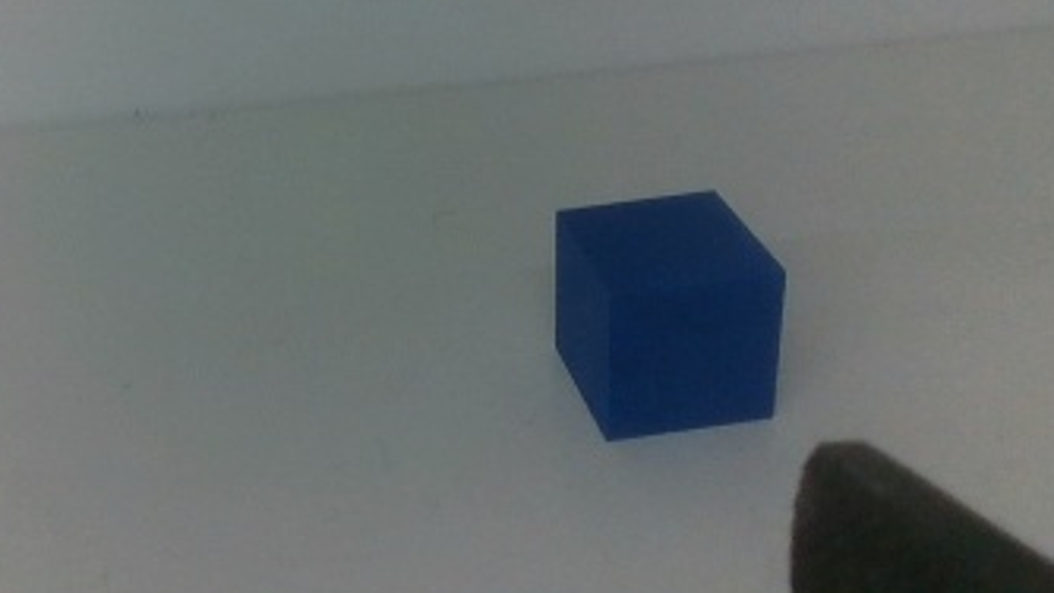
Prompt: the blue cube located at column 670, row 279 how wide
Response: 6.7 cm

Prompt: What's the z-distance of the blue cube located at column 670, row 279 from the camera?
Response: 38.9 cm

